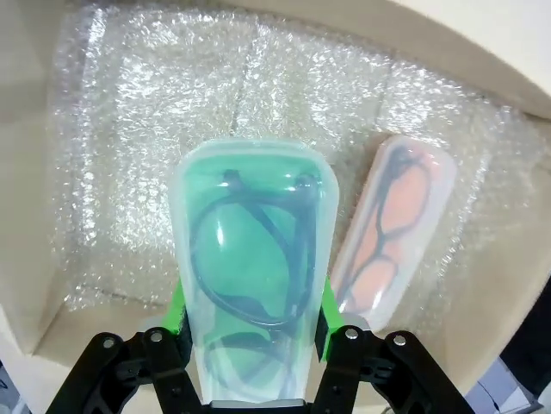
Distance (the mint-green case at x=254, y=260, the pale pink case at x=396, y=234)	144 mm
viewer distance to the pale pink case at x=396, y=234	220 mm
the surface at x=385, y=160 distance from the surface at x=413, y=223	55 mm
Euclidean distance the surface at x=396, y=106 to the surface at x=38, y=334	323 mm
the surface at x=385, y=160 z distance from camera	201 mm
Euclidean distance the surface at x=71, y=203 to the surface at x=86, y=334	104 mm
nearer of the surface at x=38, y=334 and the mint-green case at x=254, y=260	the mint-green case at x=254, y=260
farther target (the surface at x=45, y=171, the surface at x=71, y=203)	the surface at x=71, y=203
